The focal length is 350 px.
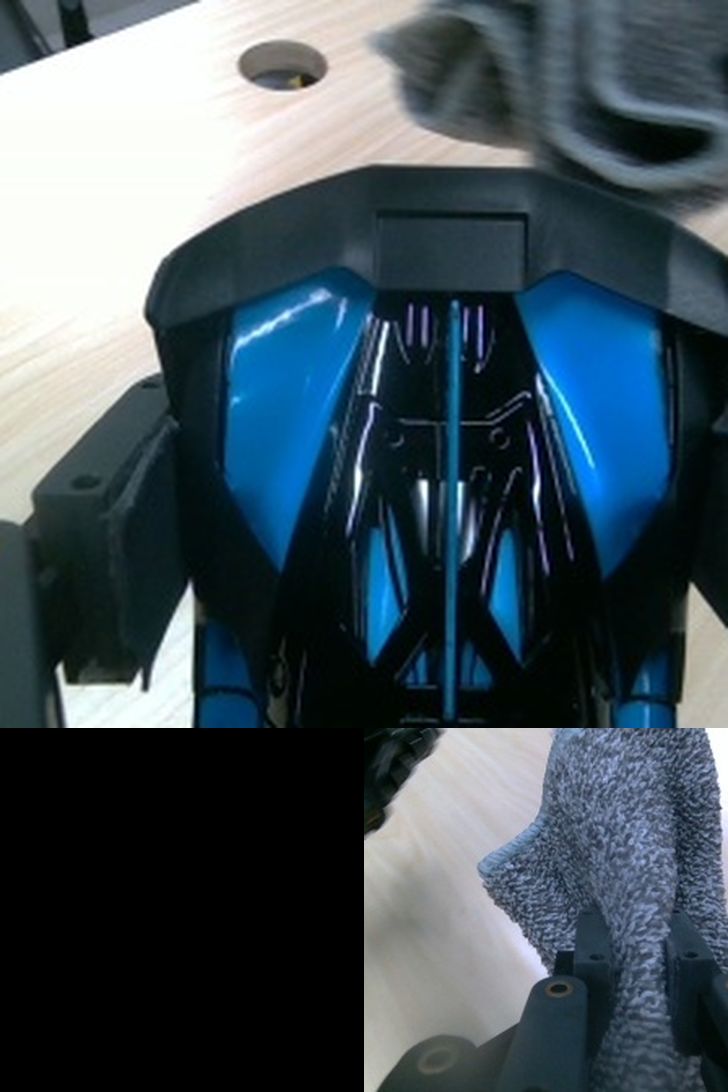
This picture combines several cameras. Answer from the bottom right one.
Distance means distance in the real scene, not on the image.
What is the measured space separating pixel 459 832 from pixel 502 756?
0.115 m

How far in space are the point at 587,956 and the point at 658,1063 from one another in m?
0.028

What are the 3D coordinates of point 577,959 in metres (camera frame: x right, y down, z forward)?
(0.007, 0.011, 0.077)

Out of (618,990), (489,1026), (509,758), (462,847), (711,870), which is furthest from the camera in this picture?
(509,758)

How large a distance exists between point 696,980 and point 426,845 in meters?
0.304

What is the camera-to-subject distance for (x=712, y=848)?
10.9 centimetres

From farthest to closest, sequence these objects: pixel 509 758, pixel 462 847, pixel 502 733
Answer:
pixel 502 733 > pixel 509 758 > pixel 462 847

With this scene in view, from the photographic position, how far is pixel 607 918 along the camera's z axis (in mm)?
92

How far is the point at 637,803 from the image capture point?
0.091 meters

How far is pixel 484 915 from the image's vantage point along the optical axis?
0.899ft

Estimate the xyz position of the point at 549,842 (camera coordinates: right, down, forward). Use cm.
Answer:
(0.2, -2.3, 12.2)

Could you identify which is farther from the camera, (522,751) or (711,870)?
(522,751)

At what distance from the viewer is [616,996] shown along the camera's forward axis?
82 mm

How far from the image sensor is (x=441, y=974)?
0.831 feet

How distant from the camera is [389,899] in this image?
30.5cm

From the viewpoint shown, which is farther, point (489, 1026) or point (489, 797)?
point (489, 797)

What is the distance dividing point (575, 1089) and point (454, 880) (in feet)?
0.889

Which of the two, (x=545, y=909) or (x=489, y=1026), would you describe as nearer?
(x=545, y=909)

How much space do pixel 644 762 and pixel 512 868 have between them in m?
0.058

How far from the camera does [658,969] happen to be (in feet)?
0.265

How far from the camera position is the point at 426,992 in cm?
24.8

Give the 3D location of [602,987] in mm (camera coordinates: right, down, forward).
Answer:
(12, 17, 77)

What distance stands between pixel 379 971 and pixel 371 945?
26 millimetres
